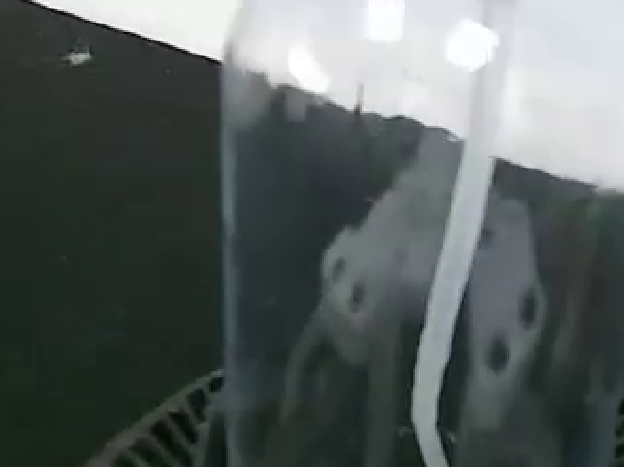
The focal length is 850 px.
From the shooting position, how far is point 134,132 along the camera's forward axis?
237mm

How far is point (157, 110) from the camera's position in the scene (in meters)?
0.246

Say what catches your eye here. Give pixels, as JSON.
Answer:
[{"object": "held bottle", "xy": [462, 174]}]

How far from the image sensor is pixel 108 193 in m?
0.216

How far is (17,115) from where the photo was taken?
24.4 centimetres

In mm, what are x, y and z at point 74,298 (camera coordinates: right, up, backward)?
(-51, -14, -187)

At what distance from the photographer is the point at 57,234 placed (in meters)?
0.203

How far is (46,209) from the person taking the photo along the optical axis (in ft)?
0.689

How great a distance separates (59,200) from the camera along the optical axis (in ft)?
0.698

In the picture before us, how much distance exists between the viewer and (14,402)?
16.4cm
